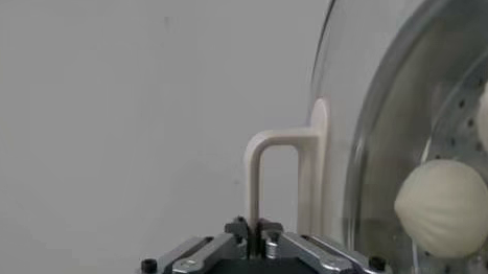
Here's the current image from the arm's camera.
- How wide does the hand have to open to take the smooth cream-white steamed bun seen at (443, 200)? Answer in m.
= 0.066
- What's the distance from my viewpoint to the smooth cream-white steamed bun seen at (443, 200)? Answer in m.
= 0.257
